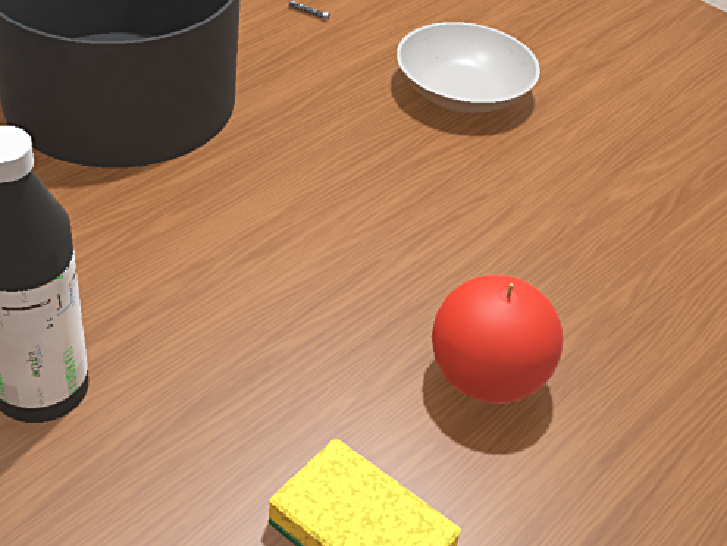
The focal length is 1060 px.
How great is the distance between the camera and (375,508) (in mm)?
598

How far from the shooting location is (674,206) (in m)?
0.86

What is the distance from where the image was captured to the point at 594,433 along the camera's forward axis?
684mm

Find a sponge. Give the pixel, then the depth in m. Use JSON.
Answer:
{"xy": [363, 526], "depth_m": 0.589}

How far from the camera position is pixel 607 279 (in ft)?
2.59

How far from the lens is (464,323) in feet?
2.14

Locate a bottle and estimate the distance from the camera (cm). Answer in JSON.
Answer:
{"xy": [22, 282], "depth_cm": 56.3}

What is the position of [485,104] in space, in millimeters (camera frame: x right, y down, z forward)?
(101, -140, 886)

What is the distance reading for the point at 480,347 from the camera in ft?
2.11

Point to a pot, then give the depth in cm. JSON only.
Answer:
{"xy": [112, 2], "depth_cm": 93.4}

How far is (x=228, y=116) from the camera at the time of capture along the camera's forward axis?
0.88 m

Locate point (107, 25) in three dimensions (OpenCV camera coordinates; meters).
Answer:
(-0.230, -0.223, 0.948)

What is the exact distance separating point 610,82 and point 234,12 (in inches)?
14.44

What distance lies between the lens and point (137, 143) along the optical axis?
81.2cm
